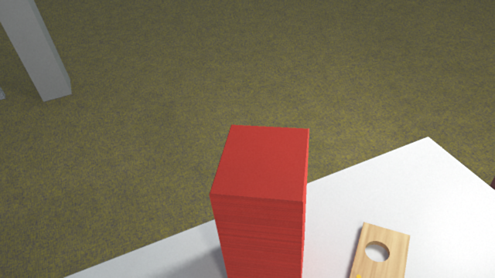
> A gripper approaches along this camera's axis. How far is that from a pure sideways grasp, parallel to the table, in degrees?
42
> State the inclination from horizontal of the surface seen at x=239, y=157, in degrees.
0
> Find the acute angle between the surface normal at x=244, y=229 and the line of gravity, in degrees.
90
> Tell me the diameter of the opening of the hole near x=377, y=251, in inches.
1.2
